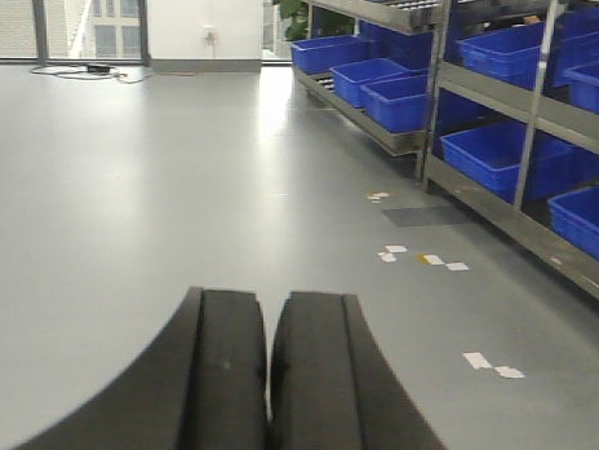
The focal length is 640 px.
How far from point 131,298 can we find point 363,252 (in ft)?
2.63

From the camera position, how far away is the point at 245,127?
3577mm

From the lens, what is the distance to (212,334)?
0.335ft

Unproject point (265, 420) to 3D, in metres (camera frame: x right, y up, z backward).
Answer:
(-0.005, -0.027, -0.089)

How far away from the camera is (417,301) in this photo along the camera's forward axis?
1.91 m

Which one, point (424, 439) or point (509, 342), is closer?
point (424, 439)

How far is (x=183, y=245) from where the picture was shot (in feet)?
7.04

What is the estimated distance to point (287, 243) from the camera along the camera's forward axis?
2203mm

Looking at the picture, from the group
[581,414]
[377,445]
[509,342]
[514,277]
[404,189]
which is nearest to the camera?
[377,445]

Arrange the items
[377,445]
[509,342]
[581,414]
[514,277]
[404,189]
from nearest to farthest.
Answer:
[377,445] → [581,414] → [509,342] → [514,277] → [404,189]

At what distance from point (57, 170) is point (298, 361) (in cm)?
285.8

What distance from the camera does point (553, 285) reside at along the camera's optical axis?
6.773ft

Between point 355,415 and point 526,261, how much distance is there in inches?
88.71

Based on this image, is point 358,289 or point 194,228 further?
point 194,228

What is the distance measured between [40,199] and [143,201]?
0.40m

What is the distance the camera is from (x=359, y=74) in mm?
3492

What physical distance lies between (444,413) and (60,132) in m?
2.56

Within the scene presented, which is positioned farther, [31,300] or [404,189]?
[404,189]

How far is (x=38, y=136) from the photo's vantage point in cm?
316.7

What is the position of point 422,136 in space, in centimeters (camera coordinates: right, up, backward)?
(52.5, 37.9, -274.2)

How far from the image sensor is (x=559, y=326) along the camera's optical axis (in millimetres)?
1844

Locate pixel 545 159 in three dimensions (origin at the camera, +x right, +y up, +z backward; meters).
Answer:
(0.848, 0.228, -2.271)

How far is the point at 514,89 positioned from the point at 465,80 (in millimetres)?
268
